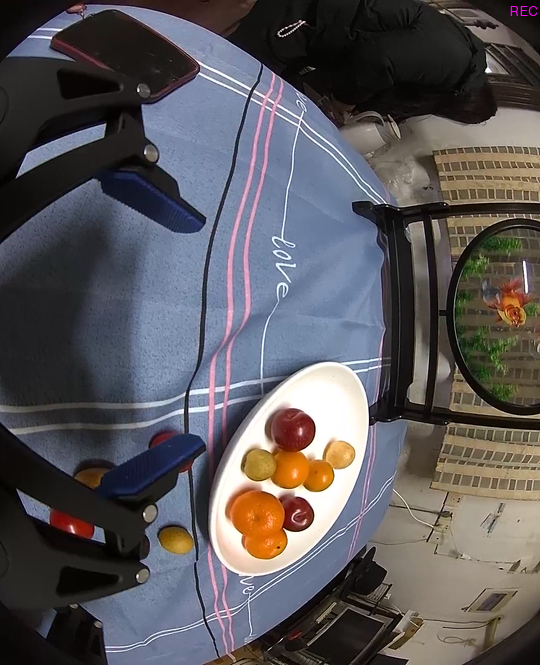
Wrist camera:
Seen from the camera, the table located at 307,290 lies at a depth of 25.6 cm.
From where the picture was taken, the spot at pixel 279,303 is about 22.6 cm away.
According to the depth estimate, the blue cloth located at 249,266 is 20.0 cm from the camera.
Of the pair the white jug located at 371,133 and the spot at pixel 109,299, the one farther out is the white jug located at 371,133.
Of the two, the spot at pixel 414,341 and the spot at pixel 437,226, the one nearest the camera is the spot at pixel 414,341.
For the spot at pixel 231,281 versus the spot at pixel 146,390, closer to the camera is the spot at pixel 146,390.
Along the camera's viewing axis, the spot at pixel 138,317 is 14.1 cm out.
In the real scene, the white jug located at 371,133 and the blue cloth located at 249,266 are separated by 81.2 cm, point to point.
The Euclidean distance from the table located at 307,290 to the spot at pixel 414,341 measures 23.7 cm.
